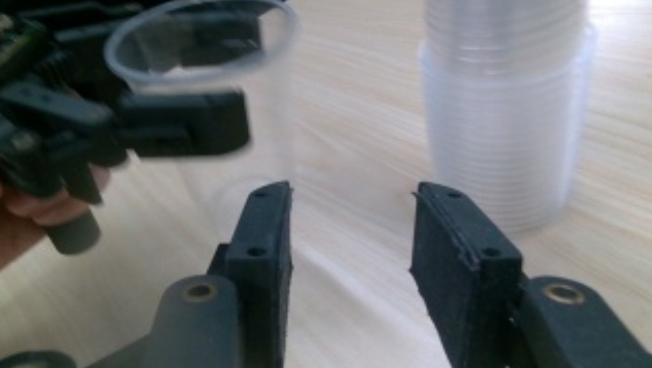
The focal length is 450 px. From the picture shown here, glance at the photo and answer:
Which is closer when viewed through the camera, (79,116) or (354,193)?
(79,116)

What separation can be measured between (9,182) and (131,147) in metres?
0.052

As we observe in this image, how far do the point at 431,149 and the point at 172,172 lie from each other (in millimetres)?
214

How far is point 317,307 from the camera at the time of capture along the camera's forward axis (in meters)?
0.230

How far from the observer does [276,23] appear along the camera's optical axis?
199mm

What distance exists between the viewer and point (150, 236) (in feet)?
1.001

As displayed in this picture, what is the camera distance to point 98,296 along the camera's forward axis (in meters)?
0.275

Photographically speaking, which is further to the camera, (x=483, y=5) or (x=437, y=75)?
(x=437, y=75)

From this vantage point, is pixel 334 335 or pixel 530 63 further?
pixel 334 335

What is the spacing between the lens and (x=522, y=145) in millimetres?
193

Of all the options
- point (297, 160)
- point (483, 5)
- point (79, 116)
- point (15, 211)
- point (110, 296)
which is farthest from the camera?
point (297, 160)

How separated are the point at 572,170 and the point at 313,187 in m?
0.150

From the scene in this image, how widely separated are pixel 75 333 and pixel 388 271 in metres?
0.186

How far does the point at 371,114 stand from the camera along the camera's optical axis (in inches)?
13.45

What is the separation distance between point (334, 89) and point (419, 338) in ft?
0.771

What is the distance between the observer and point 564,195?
22.5 centimetres

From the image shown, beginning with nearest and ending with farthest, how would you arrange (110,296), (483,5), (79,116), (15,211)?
1. (79,116)
2. (483,5)
3. (15,211)
4. (110,296)

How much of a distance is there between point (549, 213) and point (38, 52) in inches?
9.58

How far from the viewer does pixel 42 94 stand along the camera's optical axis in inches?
5.92

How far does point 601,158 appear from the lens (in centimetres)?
25.5

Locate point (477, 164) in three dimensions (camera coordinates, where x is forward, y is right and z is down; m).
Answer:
(0.208, 0.069, -0.009)

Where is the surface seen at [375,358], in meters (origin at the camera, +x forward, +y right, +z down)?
(0.202, 0.022, 0.079)

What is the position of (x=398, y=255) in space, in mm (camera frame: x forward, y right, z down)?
(241, 39, 38)
